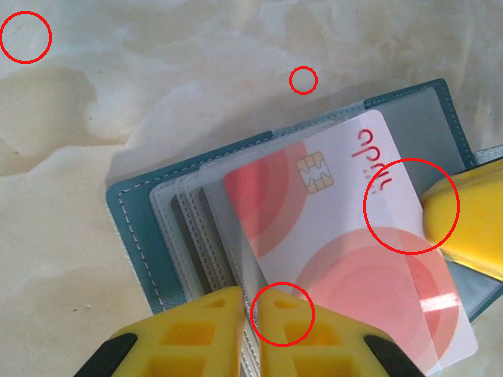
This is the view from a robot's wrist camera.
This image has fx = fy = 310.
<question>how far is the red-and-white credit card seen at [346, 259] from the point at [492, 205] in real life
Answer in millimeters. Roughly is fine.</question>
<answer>42</answer>
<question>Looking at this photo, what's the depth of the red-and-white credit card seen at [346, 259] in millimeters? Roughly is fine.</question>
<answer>94</answer>
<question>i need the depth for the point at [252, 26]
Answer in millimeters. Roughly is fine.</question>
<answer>118</answer>
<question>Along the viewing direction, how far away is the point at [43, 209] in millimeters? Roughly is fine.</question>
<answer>84</answer>
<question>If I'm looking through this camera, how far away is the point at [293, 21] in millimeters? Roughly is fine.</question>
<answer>127</answer>
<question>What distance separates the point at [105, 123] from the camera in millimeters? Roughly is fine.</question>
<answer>92</answer>
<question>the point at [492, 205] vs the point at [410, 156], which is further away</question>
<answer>point at [410, 156]</answer>
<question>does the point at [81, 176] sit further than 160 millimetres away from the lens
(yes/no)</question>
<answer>no</answer>
